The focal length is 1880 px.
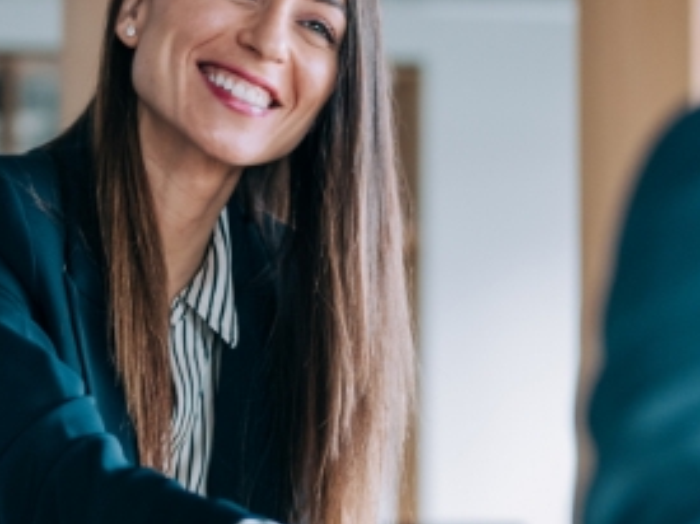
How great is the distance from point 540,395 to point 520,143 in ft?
4.26

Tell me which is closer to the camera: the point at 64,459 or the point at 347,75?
the point at 64,459

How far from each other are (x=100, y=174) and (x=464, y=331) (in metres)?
7.91

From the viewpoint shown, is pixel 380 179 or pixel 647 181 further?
pixel 380 179

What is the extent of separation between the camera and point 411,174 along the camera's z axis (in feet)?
31.2

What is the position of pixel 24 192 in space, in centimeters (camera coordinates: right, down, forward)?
(-27, -6, 158)

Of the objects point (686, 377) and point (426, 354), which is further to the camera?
point (426, 354)

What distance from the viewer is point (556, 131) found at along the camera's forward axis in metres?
9.74

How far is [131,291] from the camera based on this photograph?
1610mm

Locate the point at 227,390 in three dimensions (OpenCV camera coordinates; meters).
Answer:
(-0.11, 0.12, 1.69)

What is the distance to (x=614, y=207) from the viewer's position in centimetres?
350

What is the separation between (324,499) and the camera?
1.72m

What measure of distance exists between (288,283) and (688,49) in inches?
67.3

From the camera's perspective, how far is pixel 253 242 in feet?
5.89

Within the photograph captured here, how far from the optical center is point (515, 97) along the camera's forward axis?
381 inches

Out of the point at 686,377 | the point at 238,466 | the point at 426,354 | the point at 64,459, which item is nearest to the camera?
the point at 686,377

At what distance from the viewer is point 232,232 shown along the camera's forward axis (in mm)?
1804

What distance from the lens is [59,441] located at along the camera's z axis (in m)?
1.28

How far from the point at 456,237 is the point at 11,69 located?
239 centimetres

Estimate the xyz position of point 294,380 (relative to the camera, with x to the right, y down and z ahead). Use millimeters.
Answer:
(-52, 109, 1722)

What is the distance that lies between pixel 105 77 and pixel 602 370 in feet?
3.89

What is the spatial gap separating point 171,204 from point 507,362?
7.97 m

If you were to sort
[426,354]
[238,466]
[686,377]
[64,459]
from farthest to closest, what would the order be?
[426,354] > [238,466] > [64,459] > [686,377]
